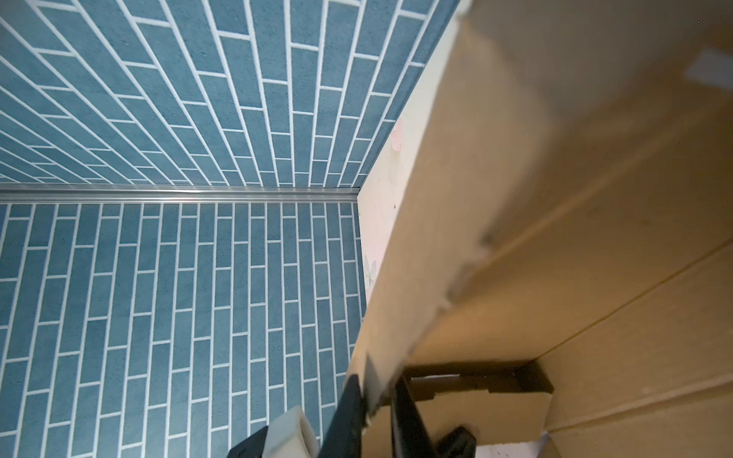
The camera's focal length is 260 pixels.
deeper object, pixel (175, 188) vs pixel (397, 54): pixel (175, 188)
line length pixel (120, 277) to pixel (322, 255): 18.5 inches
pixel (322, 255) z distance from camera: 29.1 inches
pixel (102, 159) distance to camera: 20.4 inches
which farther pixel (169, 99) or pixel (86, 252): pixel (86, 252)
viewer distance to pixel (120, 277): 23.6 inches
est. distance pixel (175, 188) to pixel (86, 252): 8.9 inches
